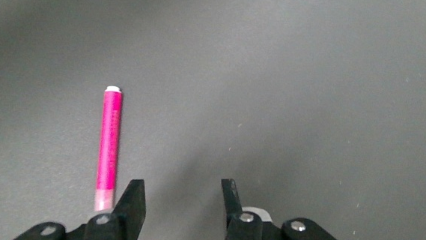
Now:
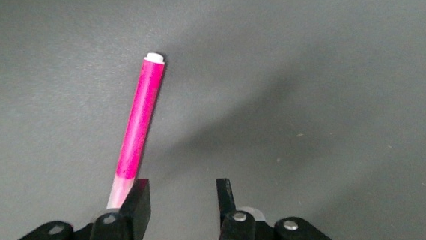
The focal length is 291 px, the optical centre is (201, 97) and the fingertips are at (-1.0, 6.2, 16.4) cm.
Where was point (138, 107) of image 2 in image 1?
[106, 127]
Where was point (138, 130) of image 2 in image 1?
[110, 148]
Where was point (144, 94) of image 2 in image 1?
[109, 117]
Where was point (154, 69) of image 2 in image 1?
[114, 96]
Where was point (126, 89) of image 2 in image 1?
[92, 120]
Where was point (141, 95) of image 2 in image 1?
[107, 119]
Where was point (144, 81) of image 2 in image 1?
[107, 106]
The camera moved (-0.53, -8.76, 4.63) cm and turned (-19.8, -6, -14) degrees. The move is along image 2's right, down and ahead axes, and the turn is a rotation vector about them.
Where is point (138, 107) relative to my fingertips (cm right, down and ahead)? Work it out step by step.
In image 1: (106, 127)
Lens distortion: small
Corrected for the turn = (106, 127) rotated by (19.8, 6, 14) degrees = (144, 6)
Shift in y = 6 - 107 = -101 px
Pixels from centre = 6 - 97 = -91 px
Depth = (focal length × move down - pixels from centre × move ahead) / shift = (291 × (-8.76) - (-91) × 4.63) / (-101) = (-2549.16 - (-421.33)) / (-101) = -2127.83 / (-101) = 21.1 cm
Right of the camera = (x - centre x) × depth / focal length = (138 - 201) × 21.1 / 291 = -4.6 cm
Down from the camera = (y - centre y) × depth / focal length = (107 - 97) × 21.1 / 291 = 0.7 cm
Offset = (right, down, depth) - fingertips = (-4.6, 0.7, 21.1) - (-1.0, 6.2, 16.4) = (-3.6, -5.5, 4.7) cm
If I closed now, would that point be between the fingertips? no
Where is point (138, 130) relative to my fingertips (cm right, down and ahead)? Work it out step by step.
In image 1: (110, 148)
Lens distortion: small
Corrected for the turn = (110, 148) rotated by (19.8, 6, 14) degrees = (144, 28)
Shift in y = 28 - 130 = -102 px
Pixels from centre = 28 - 97 = -69 px
Depth = (focal length × move down - pixels from centre × move ahead) / shift = (291 × (-8.76) - (-69) × 4.63) / (-102) = (-2549.16 - (-319.47)) / (-102) = -2229.69 / (-102) = 21.9 cm
Right of the camera = (x - centre x) × depth / focal length = (138 - 201) × 21.9 / 291 = -4.7 cm
Down from the camera = (y - centre y) × depth / focal length = (130 - 97) × 21.9 / 291 = 2.5 cm
Offset = (right, down, depth) - fingertips = (-4.7, 2.5, 21.9) - (-1.0, 6.2, 16.4) = (-3.7, -3.7, 5.5) cm
If I closed now, would that point be between the fingertips? no
